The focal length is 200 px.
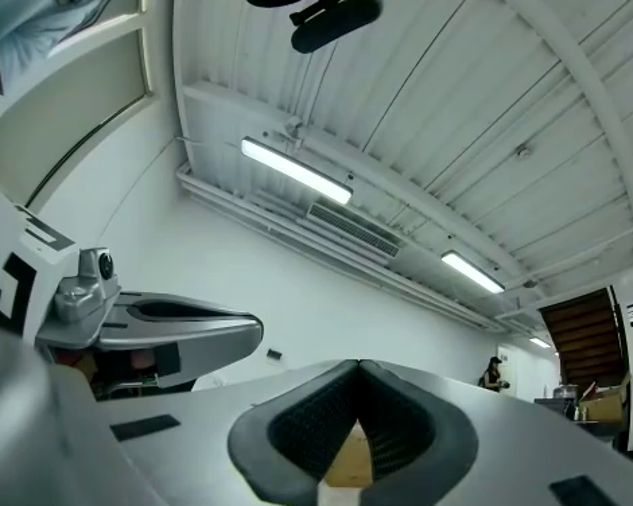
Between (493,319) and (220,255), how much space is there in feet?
16.437

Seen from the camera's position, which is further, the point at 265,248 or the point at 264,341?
the point at 265,248

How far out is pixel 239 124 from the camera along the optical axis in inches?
80.73

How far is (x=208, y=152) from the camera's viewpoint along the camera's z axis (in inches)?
102.57

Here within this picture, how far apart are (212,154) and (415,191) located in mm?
2642

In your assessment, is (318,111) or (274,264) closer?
(318,111)

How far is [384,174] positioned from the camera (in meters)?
1.752

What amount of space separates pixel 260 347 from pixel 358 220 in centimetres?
208.8

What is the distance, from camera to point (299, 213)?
2862 millimetres

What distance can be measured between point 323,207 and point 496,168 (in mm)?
1885

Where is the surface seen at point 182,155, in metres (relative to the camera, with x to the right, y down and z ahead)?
(-1.995, -1.403, 2.664)

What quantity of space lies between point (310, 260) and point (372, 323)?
1364 mm

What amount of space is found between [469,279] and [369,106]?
2932 millimetres

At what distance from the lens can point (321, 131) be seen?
1.765 m

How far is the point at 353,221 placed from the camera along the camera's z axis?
262.8 cm

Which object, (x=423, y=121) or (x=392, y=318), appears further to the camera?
(x=392, y=318)

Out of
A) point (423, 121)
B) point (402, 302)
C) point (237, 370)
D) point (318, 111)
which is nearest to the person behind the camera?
point (423, 121)

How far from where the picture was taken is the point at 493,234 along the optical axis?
1845 millimetres

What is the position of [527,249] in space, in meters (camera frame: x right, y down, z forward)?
(2.607, -0.068, 1.725)

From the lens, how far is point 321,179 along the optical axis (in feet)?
6.178

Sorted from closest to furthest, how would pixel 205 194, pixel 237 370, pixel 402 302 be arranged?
pixel 237 370 < pixel 205 194 < pixel 402 302

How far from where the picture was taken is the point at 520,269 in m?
1.868

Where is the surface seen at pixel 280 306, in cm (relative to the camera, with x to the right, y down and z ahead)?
(-49.9, 72.1, 276.5)
